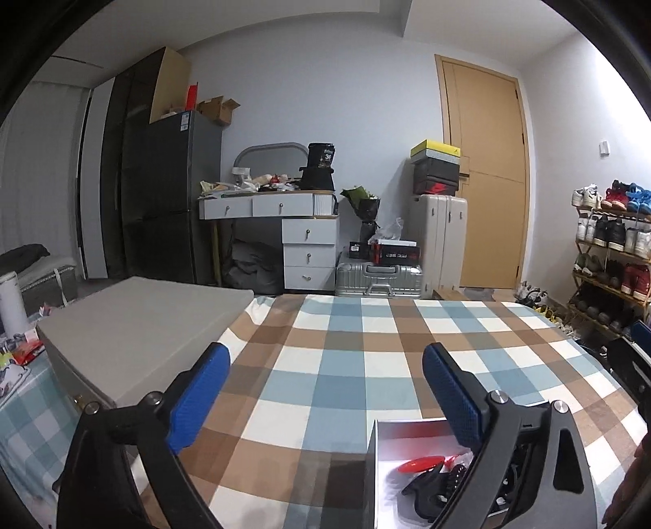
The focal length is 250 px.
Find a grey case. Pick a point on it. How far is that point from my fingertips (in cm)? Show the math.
Where the fingertips would meet: at (325, 343), depth ≈ 13.1 cm
Grey case: at (360, 278), depth ≈ 130.4 cm
Ahead = object depth − fingertip depth = 130.4 − 13.1 = 117.3 cm
Right of the fingertips ≈ 18.1 cm
Down from the fingertips ≈ -3.6 cm
Distance = √(ahead² + right² + down²) = √(117.3² + 18.1² + (-3.6)²) = 118.7 cm
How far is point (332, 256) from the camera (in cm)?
154.1
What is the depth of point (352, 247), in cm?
141.9
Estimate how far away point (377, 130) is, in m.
1.668
